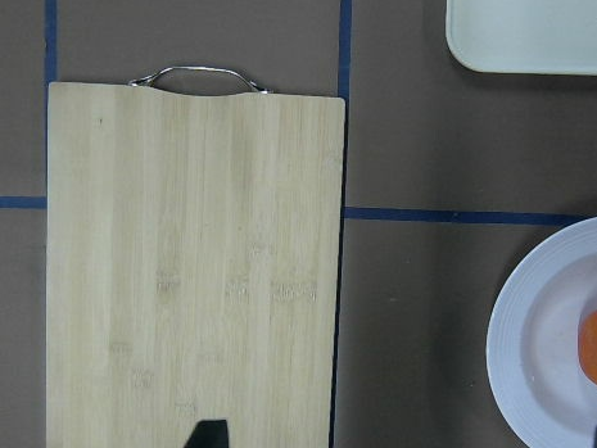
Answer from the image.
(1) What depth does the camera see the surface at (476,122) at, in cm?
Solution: The surface at (476,122) sits about 50.2 centimeters away.
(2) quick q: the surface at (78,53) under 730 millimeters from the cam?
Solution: yes
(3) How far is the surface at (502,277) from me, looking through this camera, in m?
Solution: The camera is 0.513 meters from the surface at (502,277).
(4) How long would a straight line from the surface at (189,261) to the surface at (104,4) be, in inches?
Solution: 8.8 inches or so.
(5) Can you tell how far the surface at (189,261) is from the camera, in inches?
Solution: Around 20.3 inches.
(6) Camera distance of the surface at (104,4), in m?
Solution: Depth: 0.512 meters.
